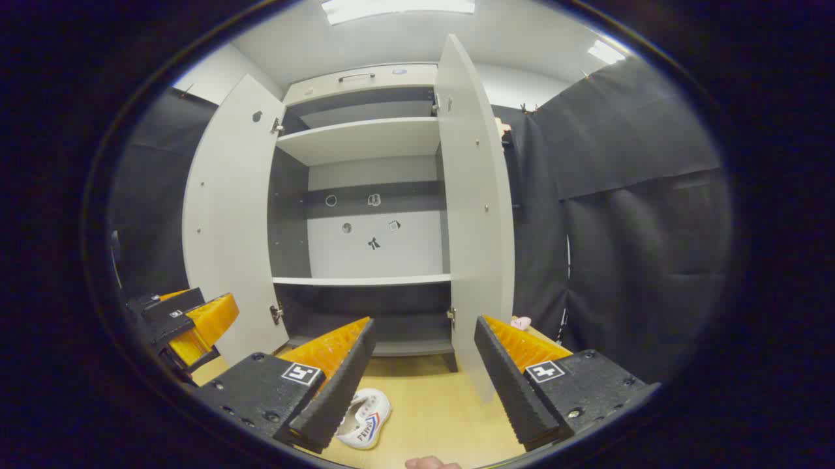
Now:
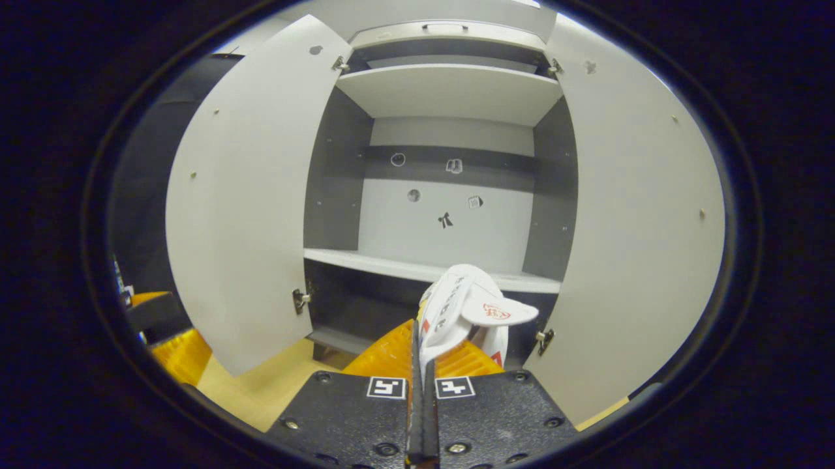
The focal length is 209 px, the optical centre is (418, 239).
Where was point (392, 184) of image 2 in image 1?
[329, 221]
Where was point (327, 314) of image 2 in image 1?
[297, 327]
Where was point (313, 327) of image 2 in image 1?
[289, 336]
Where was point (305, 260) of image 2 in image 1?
[274, 285]
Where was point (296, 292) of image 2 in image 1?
[272, 307]
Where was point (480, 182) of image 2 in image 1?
[396, 209]
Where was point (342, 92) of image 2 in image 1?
[281, 149]
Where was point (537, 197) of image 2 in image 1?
[441, 213]
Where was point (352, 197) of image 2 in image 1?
[300, 236]
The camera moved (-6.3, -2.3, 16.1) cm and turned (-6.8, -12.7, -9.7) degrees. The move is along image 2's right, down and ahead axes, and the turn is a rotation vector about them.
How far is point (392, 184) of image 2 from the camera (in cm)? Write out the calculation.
In image 1: (329, 221)
Lens distortion: too large to triangulate
Estimated depth ≈ 57.8 cm
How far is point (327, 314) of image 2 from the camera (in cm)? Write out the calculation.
In image 1: (297, 327)
Lens distortion: too large to triangulate
Estimated depth ≈ 44.0 cm
